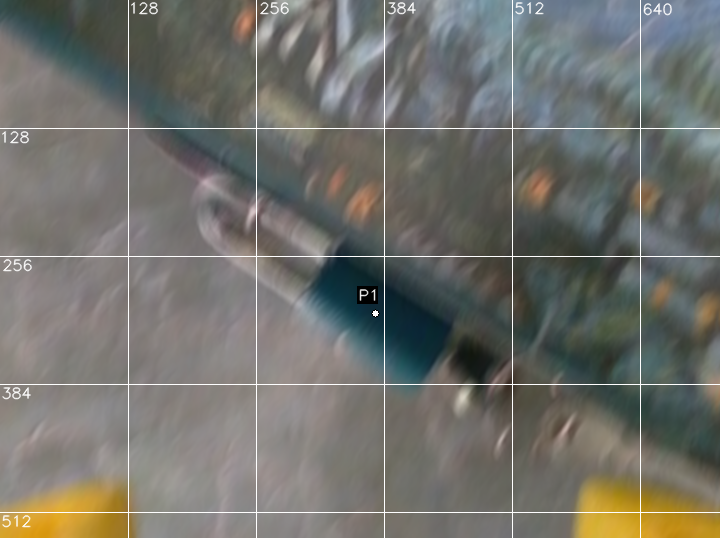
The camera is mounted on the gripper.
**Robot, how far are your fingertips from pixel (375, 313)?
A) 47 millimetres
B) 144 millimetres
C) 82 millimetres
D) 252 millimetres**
A) 47 millimetres

